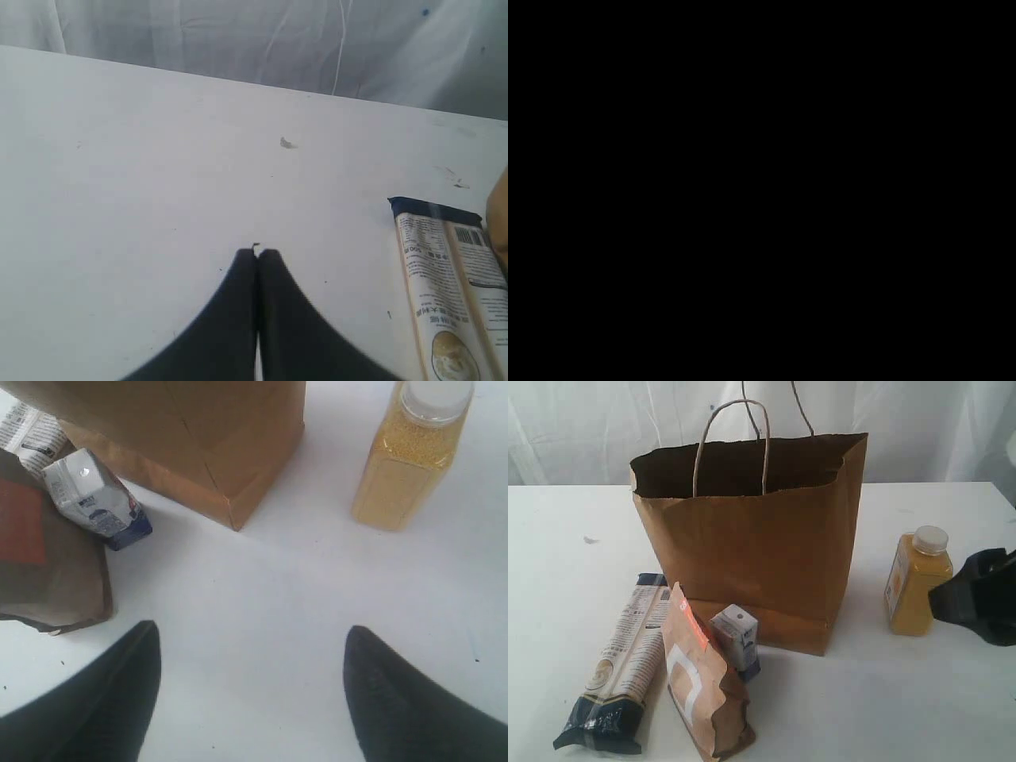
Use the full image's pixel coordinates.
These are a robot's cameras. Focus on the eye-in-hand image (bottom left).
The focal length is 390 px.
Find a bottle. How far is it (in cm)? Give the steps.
Location: (412, 456)
Edge pixels: (374, 438), (451, 463)
Apparent span = √((451 − 374)² + (463 − 438)²) = 81 px
Real span ≈ 5.3 cm
Depth = focal length × real span ÷ apparent span = 390 × 5.3 ÷ 81 = 25.5 cm
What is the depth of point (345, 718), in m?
0.336
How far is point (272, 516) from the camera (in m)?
0.404
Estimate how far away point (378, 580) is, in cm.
37.0
